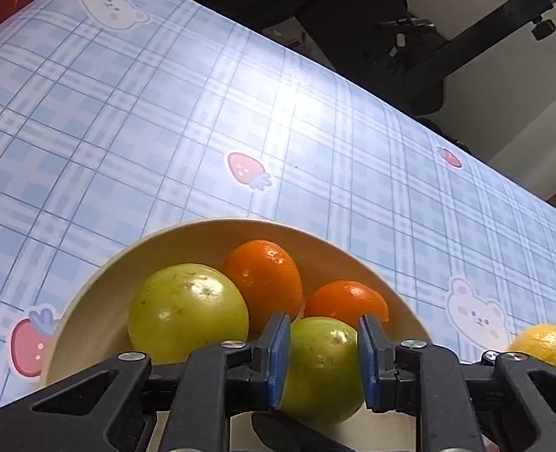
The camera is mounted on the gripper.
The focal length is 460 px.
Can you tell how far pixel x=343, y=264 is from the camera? approx. 0.228 meters
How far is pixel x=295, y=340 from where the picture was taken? approx. 0.155 meters
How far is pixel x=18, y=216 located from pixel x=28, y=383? approx. 0.077 meters
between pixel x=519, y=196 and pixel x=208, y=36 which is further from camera pixel x=519, y=196
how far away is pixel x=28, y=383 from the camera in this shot approx. 0.155 meters
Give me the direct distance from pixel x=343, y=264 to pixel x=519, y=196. approx. 0.302 meters
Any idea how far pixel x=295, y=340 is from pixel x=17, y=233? approx. 0.133 meters
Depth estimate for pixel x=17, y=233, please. approx. 0.186 meters
